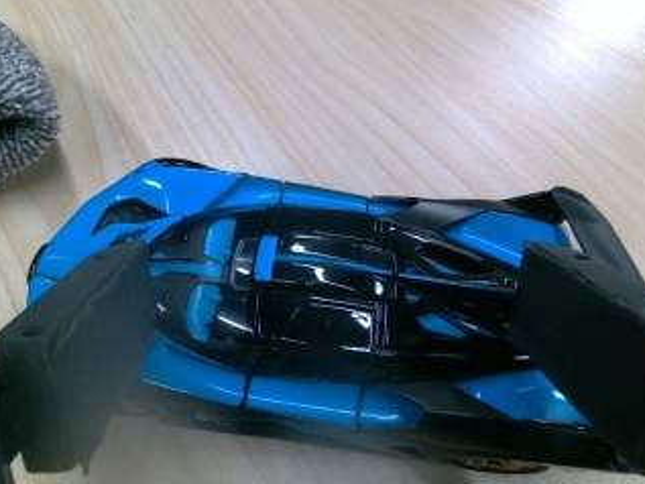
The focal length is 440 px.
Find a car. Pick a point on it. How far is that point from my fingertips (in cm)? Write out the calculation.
Where the fingertips would meet: at (327, 265), depth ≈ 11.2 cm
Car: at (332, 295), depth ≈ 9.4 cm
Forward = object depth - fingertip depth = 9.4 - 11.2 = -1.8 cm
Right of the fingertips ≈ 0.0 cm
Down from the fingertips ≈ 0.5 cm
Straight-line distance = √(forward² + right² + down²) = √((-1.8)² + 0.0² + 0.5²) = 1.9 cm
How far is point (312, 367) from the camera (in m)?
0.094
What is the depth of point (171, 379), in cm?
9.3
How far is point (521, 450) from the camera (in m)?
0.087
